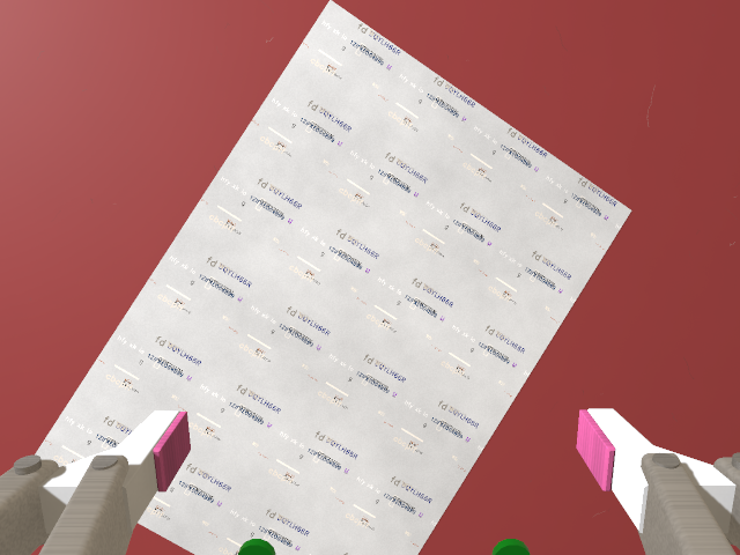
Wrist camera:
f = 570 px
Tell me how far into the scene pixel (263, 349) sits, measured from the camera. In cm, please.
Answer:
31 cm
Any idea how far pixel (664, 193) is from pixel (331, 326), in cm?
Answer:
21 cm
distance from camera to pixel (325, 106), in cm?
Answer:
31 cm
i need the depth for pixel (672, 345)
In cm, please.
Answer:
34 cm
